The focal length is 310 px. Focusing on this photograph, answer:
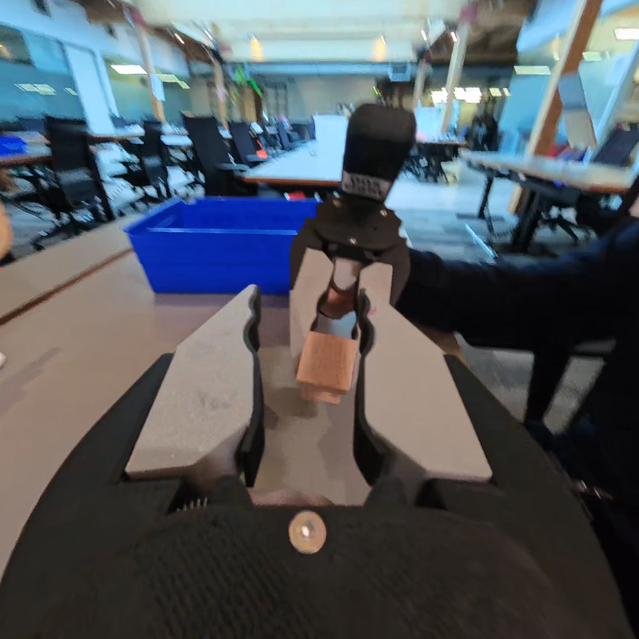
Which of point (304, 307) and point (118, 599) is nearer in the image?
point (118, 599)

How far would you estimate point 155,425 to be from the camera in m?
0.070

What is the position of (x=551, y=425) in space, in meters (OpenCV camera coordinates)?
(0.903, 0.415, 1.243)

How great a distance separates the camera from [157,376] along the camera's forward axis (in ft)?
0.272

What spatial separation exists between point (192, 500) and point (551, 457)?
464mm

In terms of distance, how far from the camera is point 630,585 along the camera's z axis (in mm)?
274

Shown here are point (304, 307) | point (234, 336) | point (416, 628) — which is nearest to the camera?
point (416, 628)

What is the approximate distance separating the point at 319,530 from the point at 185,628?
0.022 metres

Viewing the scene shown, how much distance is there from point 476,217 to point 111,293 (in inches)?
167.90

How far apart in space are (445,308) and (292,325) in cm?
24.5

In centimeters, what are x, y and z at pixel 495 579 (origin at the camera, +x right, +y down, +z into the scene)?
(2.5, 3.8, 4.6)

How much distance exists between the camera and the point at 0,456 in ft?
0.782

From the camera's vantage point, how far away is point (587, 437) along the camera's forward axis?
35.7cm

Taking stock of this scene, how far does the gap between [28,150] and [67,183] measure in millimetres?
377

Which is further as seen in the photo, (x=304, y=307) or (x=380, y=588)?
(x=304, y=307)

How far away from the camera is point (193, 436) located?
0.068 meters

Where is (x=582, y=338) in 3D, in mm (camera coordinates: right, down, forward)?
(328, 24, 397)

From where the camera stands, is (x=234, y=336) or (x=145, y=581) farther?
(x=234, y=336)

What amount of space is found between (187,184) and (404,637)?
5.354 metres

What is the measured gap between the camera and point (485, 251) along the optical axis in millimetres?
2916

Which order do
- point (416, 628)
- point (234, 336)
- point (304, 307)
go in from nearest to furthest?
point (416, 628) → point (234, 336) → point (304, 307)

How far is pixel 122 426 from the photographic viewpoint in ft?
0.229

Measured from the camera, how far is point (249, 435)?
0.070m
